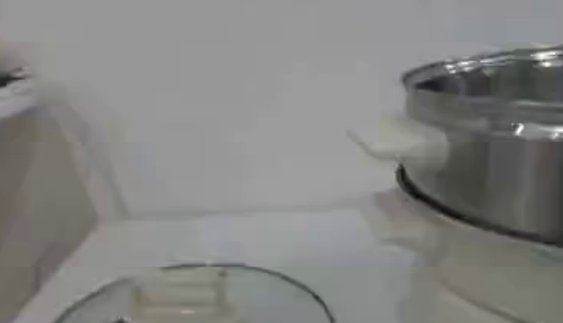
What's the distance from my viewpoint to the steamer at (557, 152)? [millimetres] Roughly 279 mm.
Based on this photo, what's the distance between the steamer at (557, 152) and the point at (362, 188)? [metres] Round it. It comes to 0.47 m.
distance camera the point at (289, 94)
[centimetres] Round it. 72 cm from the camera.
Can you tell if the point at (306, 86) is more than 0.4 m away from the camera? yes
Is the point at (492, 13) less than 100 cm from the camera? yes
